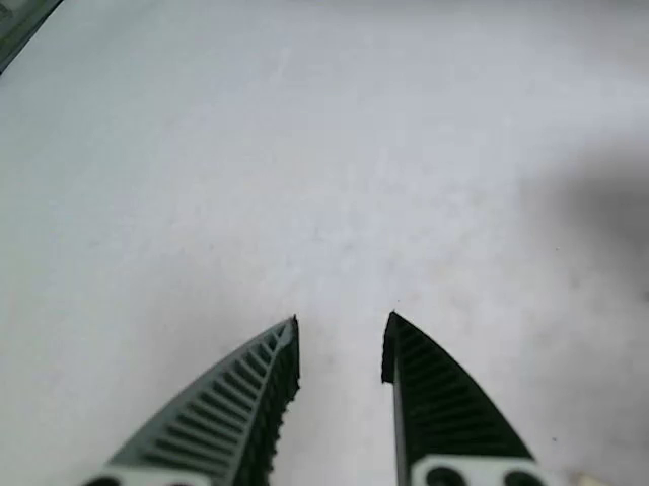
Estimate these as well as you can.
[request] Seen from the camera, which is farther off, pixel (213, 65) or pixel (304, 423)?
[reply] pixel (213, 65)
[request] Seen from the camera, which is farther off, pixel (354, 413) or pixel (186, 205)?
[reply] pixel (186, 205)
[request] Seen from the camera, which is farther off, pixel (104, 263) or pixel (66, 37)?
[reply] pixel (66, 37)
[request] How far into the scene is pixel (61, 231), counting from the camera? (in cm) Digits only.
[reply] 29.7
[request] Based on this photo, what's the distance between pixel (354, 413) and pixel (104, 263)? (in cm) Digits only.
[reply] 17.4
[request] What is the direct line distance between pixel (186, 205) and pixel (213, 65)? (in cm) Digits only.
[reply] 14.1
